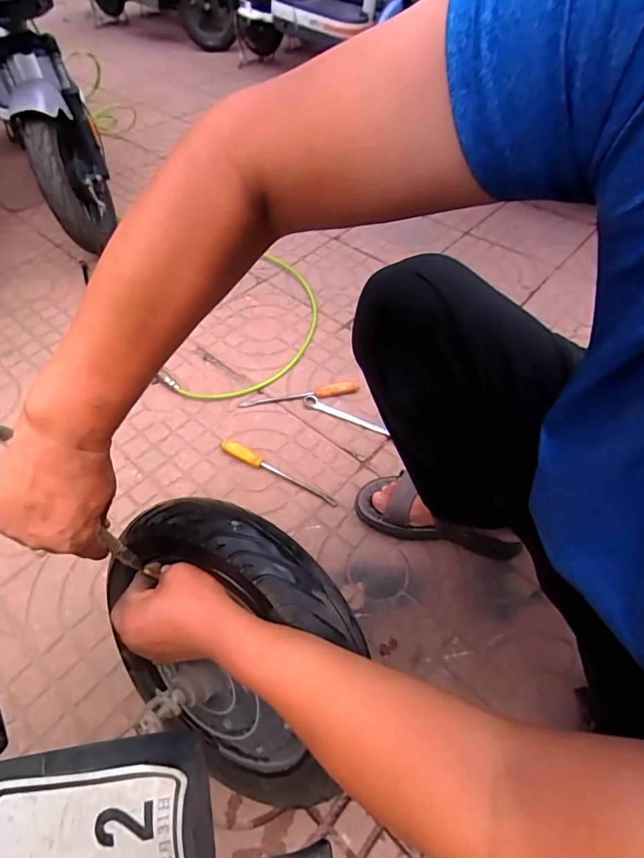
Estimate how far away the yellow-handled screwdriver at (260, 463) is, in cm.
82.8
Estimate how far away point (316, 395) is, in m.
0.932
